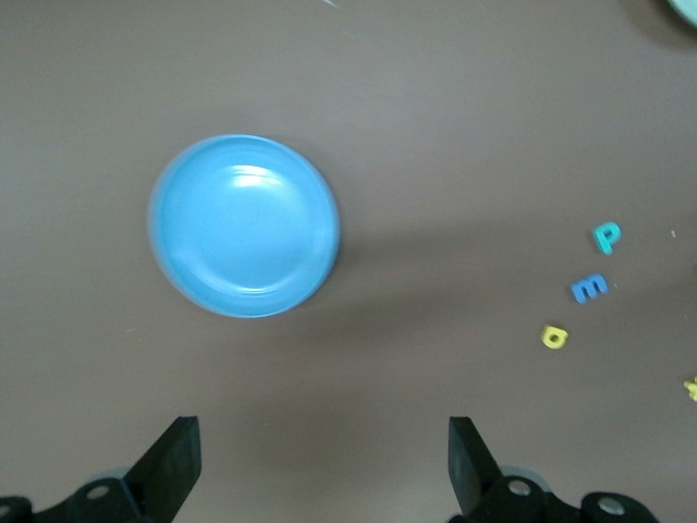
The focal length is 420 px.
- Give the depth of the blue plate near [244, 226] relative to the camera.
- 47.0 cm
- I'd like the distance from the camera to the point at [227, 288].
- 48.3 cm
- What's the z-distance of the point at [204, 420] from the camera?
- 53.2 cm
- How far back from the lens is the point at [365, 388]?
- 51.9 cm
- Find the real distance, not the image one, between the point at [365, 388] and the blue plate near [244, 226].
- 24.3 cm
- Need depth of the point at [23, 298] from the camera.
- 49.8 cm
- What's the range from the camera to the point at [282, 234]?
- 47.2 cm
